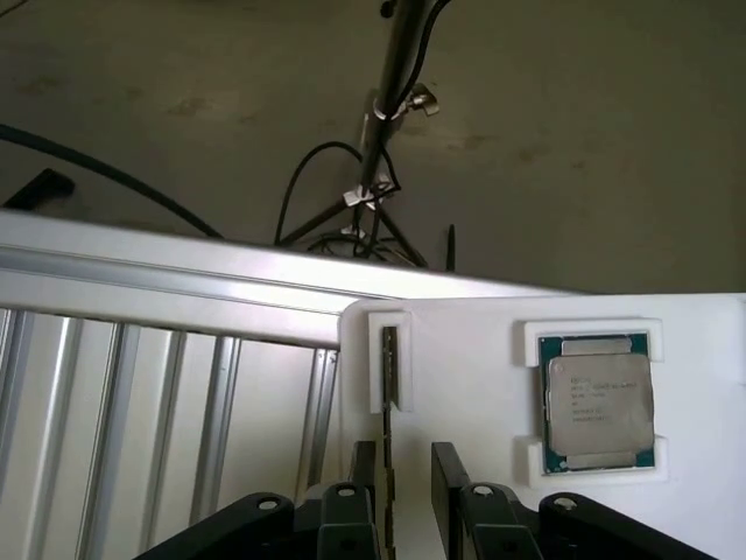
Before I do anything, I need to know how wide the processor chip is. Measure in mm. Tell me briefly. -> Around 43 millimetres, I'd say.
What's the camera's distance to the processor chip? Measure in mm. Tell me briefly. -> Around 176 millimetres.
